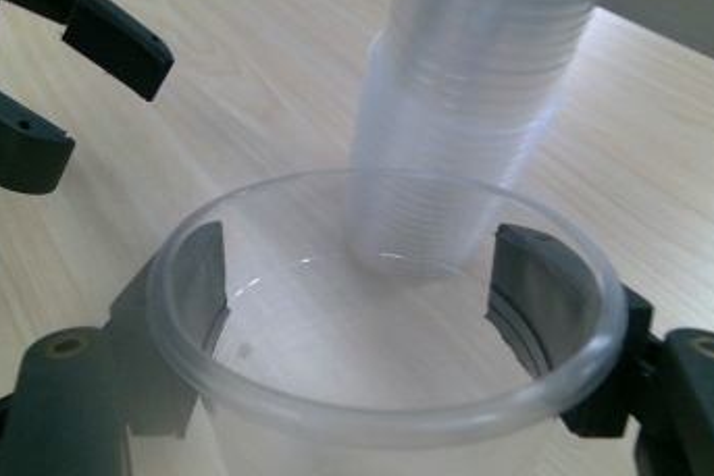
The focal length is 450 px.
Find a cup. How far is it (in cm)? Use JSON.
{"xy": [354, 373], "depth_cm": 18.4}
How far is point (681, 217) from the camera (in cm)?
25.4
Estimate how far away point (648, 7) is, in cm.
132.2
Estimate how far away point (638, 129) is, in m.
0.303
